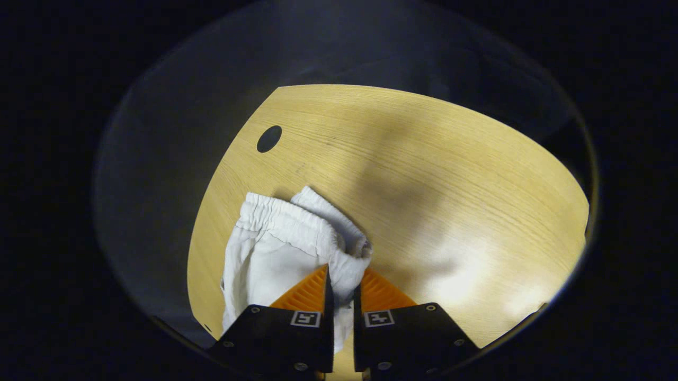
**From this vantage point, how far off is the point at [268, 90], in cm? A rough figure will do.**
Maybe 33 cm.

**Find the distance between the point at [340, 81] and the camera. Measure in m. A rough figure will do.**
Its depth is about 0.41 m.

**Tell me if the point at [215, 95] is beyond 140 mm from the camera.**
yes

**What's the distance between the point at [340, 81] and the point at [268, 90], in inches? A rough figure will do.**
About 9 in, straight-line.

